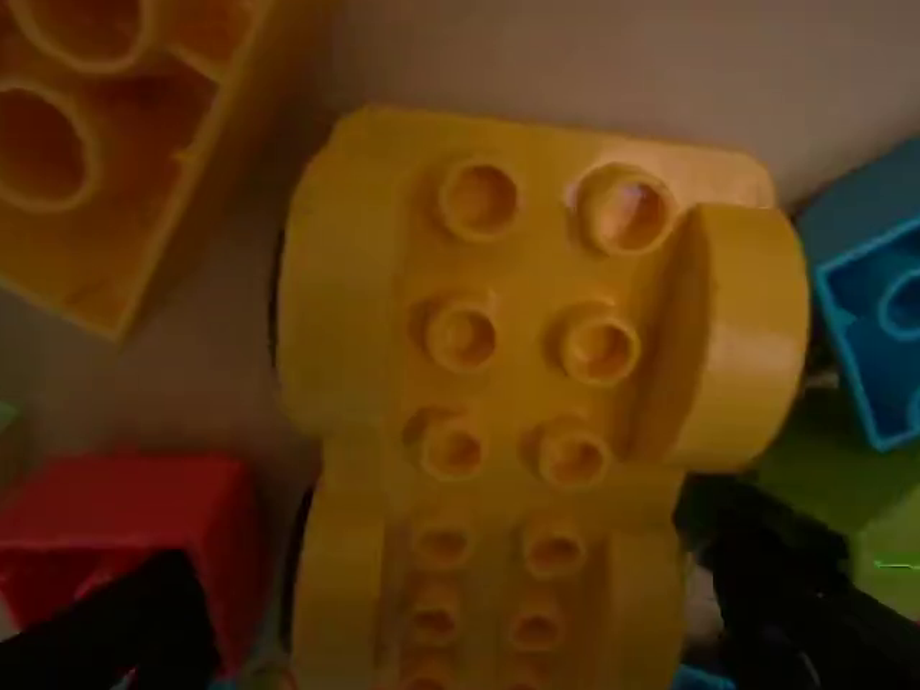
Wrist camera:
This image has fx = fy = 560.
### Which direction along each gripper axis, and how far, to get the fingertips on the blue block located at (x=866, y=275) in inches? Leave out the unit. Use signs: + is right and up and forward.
[1.9, 2.0, -0.1]

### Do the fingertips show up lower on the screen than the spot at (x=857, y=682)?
no

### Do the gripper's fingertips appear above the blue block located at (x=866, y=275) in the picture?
no

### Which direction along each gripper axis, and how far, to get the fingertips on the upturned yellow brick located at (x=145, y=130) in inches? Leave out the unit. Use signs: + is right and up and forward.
[-1.4, 2.7, -0.2]

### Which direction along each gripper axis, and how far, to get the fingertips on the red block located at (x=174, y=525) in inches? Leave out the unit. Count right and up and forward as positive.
[-1.7, 0.6, -0.3]

